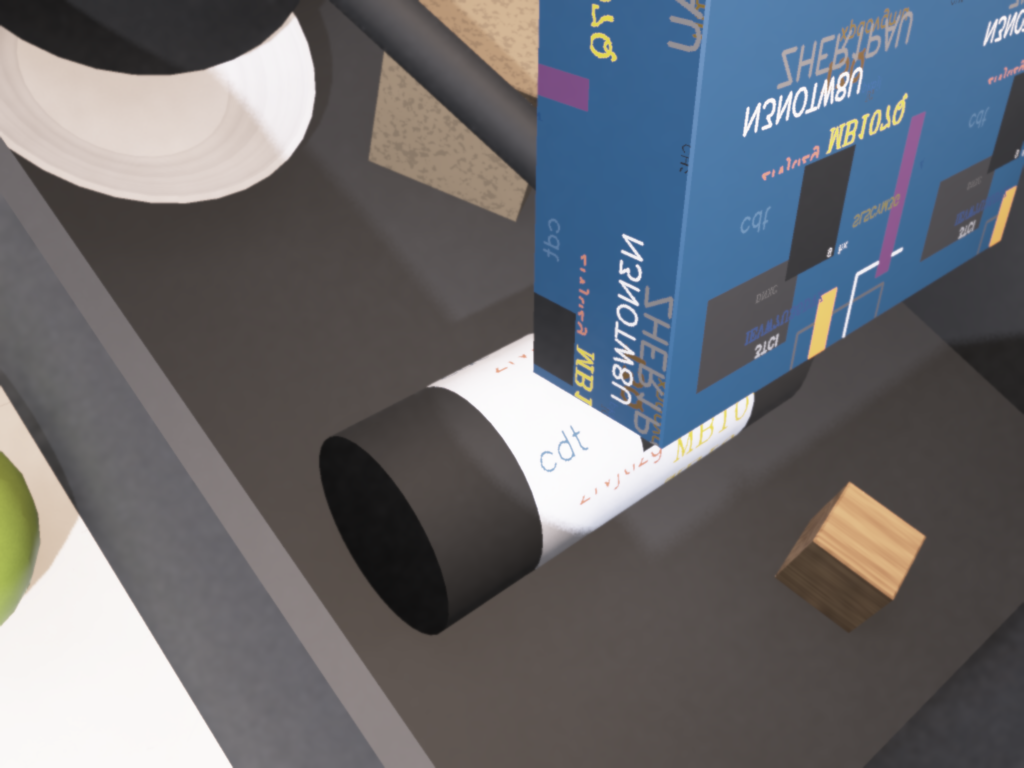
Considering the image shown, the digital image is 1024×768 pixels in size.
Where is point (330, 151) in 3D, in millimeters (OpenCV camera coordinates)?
(-89, -115, 491)

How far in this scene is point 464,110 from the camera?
1.158ft

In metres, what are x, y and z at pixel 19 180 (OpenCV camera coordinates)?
(-0.112, -0.046, 0.227)

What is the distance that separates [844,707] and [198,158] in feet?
1.150

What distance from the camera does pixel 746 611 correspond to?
39.7 cm

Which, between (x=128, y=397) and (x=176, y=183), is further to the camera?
(x=176, y=183)

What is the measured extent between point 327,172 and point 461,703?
262 mm

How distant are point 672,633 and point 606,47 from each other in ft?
0.743

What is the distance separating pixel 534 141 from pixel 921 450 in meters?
0.247

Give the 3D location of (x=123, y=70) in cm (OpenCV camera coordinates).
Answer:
(-15.9, -12.9, 40.9)

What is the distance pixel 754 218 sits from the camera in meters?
0.279

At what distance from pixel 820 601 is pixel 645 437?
5.80 inches

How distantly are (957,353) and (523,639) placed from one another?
0.937ft

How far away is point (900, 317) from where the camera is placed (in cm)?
51.5

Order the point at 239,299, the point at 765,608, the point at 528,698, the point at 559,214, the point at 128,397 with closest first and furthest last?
the point at 128,397 < the point at 559,214 < the point at 528,698 < the point at 765,608 < the point at 239,299

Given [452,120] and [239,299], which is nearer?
[239,299]

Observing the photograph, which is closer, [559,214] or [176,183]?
[559,214]

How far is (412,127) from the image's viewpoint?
0.468 m

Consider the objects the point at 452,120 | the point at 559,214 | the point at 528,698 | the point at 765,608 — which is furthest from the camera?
the point at 452,120

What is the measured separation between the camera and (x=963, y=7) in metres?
0.310

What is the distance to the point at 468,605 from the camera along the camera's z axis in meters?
0.325

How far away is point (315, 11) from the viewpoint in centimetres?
55.1

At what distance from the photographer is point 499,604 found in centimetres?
37.5
